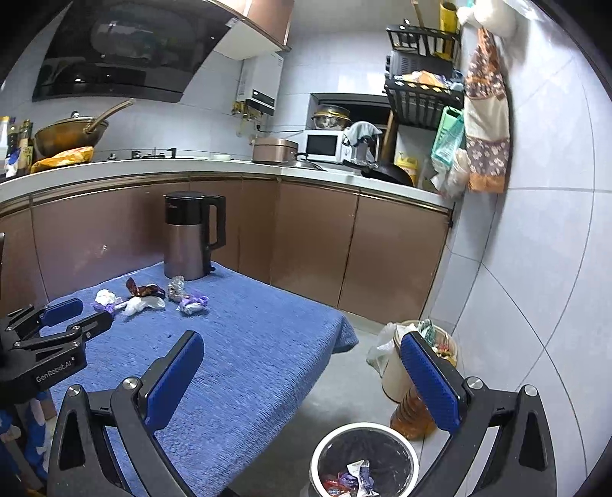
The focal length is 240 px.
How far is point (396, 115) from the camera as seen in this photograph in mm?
1213

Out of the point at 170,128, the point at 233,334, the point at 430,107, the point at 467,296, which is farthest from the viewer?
the point at 170,128

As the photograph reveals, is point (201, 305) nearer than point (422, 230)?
Yes

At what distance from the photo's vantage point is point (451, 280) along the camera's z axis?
819 mm

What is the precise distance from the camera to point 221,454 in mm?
207

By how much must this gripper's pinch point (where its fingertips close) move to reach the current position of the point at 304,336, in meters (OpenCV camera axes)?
(0.003, 0.108, 0.338)

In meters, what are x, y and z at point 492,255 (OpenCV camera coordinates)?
(0.671, -0.037, 0.630)

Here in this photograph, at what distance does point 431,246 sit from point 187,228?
0.999 metres

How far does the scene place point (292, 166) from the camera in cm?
123.7

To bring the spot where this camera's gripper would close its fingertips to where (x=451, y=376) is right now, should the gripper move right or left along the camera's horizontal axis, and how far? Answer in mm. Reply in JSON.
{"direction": "right", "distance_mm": 58}

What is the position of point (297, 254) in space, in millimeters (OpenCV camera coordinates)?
(-28, -63, 1316)

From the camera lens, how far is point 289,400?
1.095 feet

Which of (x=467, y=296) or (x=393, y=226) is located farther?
(x=393, y=226)

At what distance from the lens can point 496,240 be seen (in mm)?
614

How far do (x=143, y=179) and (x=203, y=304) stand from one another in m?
0.439

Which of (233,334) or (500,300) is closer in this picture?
(233,334)

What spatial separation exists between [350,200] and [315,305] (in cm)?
69.2

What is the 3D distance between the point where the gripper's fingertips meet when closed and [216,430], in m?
0.239

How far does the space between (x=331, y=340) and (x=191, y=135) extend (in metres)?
1.417

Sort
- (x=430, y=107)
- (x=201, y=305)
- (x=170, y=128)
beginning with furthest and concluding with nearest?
(x=170, y=128)
(x=430, y=107)
(x=201, y=305)

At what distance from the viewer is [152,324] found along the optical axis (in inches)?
16.30

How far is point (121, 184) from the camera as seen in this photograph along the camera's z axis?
49.2cm

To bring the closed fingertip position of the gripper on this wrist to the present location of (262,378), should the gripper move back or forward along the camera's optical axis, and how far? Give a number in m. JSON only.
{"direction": "forward", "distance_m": 0.216}

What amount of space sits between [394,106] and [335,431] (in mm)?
1519

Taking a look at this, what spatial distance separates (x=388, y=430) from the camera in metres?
0.444

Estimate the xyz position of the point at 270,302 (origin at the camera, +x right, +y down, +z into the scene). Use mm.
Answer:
(-80, 91, 582)

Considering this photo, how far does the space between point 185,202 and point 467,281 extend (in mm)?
1031
